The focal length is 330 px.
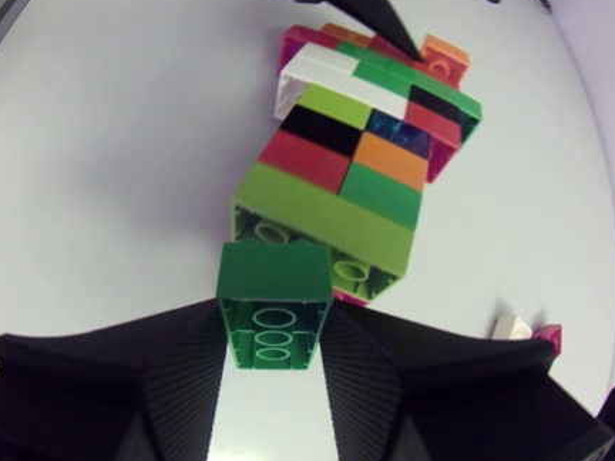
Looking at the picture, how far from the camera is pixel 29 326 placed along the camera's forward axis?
4.73 inches

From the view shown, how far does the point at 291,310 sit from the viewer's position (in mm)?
99

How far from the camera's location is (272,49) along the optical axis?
0.198 meters

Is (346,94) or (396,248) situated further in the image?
(346,94)

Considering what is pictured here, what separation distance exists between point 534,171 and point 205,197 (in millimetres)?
329

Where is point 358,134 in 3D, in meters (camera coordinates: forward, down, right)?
(0.130, -0.040, 0.022)

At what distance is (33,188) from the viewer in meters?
0.132

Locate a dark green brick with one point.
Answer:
(272, 305)

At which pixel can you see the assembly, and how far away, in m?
(349, 148), 0.125 m

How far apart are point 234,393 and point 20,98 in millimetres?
225

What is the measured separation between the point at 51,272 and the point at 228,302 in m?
0.117

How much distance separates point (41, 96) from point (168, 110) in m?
0.090

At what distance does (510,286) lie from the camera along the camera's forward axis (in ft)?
0.788

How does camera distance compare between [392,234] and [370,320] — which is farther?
[392,234]

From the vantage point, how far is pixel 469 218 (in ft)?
0.761

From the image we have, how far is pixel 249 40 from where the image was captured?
19.3 cm

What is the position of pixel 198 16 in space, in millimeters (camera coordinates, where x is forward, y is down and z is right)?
(183, -152, -74)

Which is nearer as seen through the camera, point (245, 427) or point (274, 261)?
point (274, 261)

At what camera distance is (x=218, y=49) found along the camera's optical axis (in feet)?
0.604
